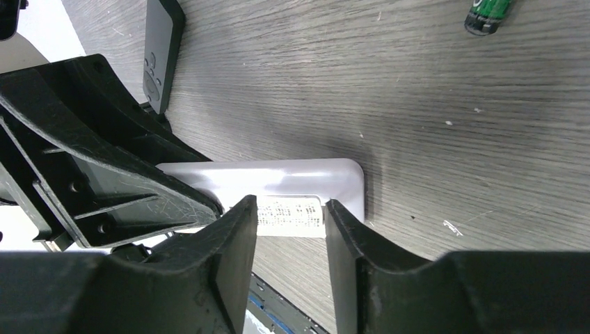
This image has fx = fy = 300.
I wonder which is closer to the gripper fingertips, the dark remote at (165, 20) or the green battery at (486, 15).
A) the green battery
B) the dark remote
A
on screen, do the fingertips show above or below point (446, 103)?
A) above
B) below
B
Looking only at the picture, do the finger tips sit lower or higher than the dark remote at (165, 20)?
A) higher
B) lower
B
